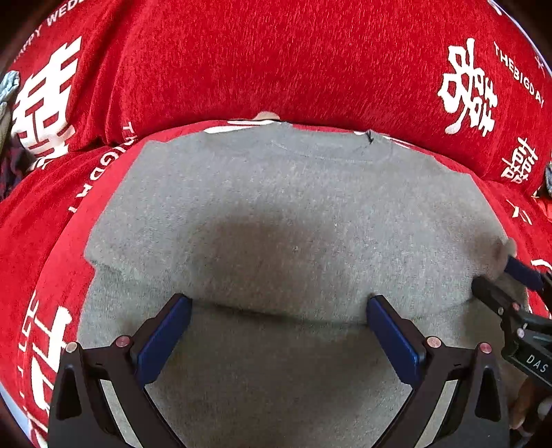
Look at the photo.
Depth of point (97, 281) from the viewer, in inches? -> 3.9
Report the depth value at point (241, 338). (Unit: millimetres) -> 99
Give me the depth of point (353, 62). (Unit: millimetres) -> 190
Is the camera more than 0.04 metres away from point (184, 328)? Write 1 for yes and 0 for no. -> 1
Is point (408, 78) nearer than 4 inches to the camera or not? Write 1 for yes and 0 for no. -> 0
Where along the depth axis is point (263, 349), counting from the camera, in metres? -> 0.097
